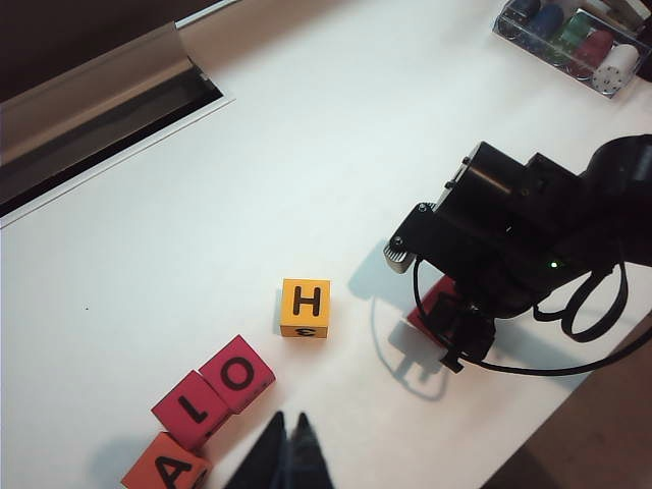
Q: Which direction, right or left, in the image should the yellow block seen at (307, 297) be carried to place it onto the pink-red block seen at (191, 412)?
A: Left.
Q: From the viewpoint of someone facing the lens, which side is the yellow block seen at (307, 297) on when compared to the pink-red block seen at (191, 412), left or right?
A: Left.
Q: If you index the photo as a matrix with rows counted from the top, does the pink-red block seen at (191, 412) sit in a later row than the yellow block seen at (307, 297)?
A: Yes.
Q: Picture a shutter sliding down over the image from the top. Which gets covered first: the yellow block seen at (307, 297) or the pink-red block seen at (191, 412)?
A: The yellow block.
